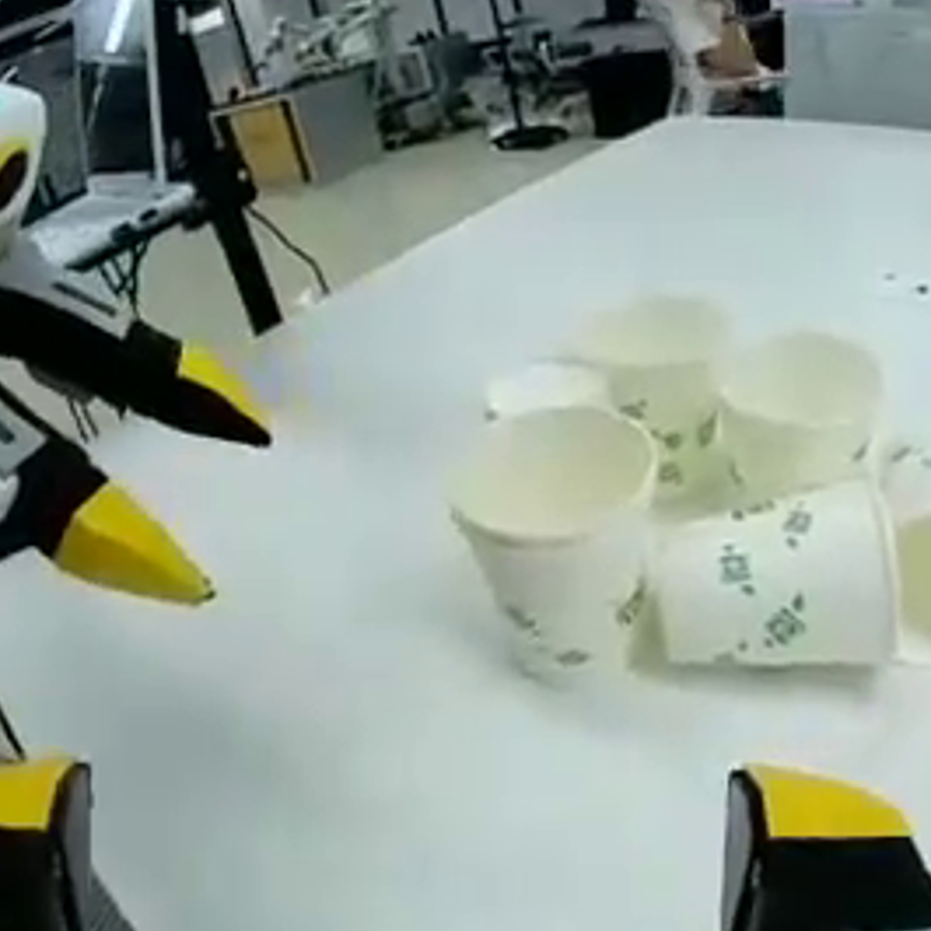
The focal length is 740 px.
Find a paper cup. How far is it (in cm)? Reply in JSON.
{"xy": [551, 491], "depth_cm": 25.3}
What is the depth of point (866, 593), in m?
0.201
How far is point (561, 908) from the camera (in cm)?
19.2
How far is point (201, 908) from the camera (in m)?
0.217
